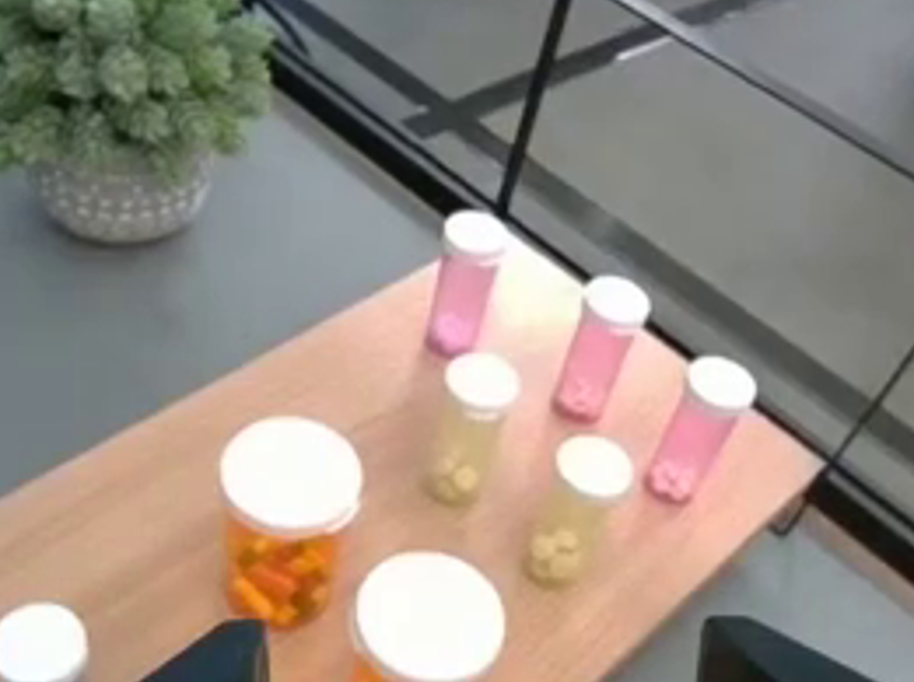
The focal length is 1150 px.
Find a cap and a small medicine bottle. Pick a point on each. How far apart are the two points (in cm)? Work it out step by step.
Cap: at (428, 603), depth ≈ 34.0 cm
Small medicine bottle: at (288, 459), depth ≈ 36.1 cm
Difference across the image ≈ 6.2 cm
Depth difference = 36.1 - 34.0 = 2.1 cm
Distance = sqrt(difference across the image^2 + depth difference^2) = sqrt(6.2^2 + 2.1^2) = 6.5 cm
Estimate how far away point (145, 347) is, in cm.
53.7
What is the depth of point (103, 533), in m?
0.42
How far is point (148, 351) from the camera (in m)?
0.54
